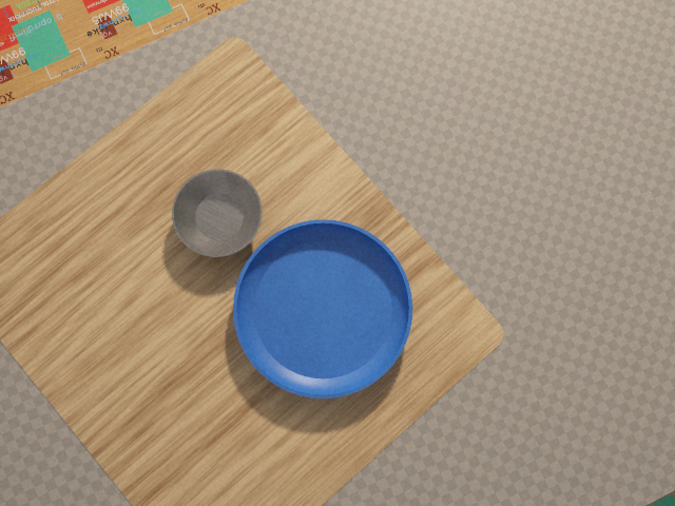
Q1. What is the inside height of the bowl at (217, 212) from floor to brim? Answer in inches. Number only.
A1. 0.7

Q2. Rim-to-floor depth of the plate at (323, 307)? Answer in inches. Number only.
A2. 0.6

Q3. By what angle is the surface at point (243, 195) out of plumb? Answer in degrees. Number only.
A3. 46

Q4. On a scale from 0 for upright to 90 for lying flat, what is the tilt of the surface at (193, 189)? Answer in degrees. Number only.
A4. 44

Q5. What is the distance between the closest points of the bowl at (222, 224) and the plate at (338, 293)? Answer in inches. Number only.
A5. 0.3

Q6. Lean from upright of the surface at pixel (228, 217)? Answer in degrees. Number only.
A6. 90

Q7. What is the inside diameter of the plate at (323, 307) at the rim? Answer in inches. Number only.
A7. 6.2

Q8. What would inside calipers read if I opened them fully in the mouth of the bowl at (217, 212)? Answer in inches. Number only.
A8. 3.2

